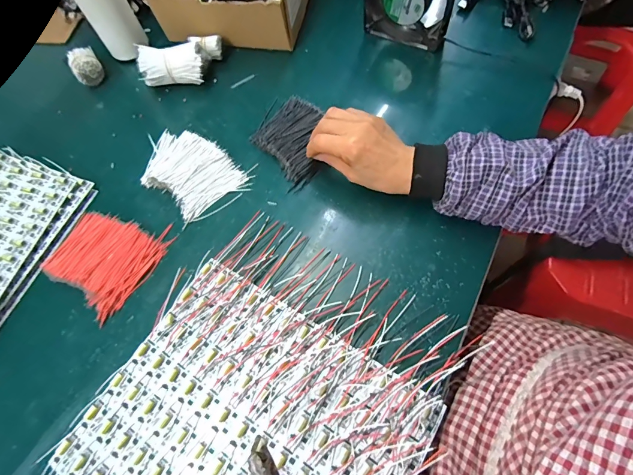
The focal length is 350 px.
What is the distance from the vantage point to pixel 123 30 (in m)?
0.532

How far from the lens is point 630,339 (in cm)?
61.4

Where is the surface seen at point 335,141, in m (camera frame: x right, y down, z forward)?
(0.021, -0.103, 0.371)

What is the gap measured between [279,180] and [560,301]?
0.546 meters

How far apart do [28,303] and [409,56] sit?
0.612m

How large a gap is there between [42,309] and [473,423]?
1.550 ft

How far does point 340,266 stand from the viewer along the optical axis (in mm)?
393

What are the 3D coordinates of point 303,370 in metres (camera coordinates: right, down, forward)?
(-0.013, 0.131, 0.344)

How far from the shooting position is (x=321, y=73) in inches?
20.81

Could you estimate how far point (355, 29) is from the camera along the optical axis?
1.841 ft

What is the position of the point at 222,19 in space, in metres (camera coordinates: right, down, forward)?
(-0.138, -0.322, 0.514)

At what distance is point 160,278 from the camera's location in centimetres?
40.8

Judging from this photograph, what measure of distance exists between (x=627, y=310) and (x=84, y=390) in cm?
76.9

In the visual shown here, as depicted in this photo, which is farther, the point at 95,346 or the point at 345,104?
the point at 345,104

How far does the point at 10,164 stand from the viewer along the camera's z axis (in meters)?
0.470

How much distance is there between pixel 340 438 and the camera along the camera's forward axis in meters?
0.318

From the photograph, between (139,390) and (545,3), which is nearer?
(139,390)

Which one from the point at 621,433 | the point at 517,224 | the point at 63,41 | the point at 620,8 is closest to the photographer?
the point at 621,433

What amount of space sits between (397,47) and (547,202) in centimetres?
34.7

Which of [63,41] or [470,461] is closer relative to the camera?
[470,461]

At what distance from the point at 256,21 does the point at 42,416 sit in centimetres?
55.0

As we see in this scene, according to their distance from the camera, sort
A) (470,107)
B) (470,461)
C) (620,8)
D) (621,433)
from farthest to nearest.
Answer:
(620,8)
(470,107)
(470,461)
(621,433)

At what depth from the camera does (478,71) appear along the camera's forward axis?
493 millimetres
